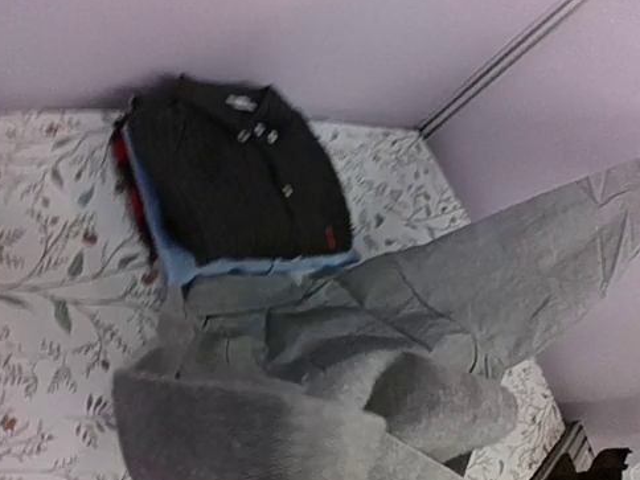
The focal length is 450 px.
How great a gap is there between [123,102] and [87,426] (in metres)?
0.387

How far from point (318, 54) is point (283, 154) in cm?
19.0

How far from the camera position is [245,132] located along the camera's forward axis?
0.491 metres

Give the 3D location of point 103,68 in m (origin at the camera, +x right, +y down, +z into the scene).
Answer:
(-0.249, -0.198, 0.453)

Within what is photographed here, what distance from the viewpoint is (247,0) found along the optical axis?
0.462 m

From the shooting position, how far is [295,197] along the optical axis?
49.4 centimetres

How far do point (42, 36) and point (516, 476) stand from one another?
87.5 centimetres

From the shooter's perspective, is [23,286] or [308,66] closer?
[23,286]

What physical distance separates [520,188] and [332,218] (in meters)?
0.509

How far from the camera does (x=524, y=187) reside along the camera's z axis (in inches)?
33.24

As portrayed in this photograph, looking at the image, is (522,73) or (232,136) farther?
(522,73)

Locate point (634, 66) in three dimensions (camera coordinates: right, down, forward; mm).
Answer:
(573, -316, 643)

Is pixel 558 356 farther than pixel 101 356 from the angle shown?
Yes

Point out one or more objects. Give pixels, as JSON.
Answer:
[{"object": "grey cloth", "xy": [258, 459]}]

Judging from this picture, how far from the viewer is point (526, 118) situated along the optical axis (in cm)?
81.9

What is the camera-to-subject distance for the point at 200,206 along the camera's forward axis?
1.367 feet

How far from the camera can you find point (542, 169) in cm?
81.0

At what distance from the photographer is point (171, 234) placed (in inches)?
16.77
